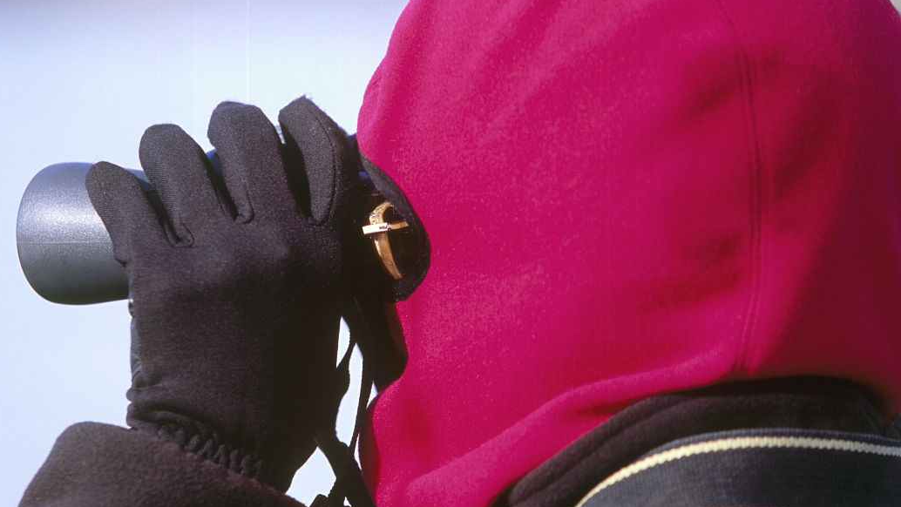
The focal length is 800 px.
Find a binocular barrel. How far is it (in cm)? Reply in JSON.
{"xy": [70, 239], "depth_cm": 36.5}
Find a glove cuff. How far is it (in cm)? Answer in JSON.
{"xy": [216, 451], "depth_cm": 34.1}
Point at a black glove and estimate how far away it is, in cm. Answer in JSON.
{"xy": [237, 283], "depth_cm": 33.4}
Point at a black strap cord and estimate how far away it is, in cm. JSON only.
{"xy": [352, 472], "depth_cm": 38.9}
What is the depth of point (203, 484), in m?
0.33
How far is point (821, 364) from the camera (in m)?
0.29
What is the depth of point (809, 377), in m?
0.30
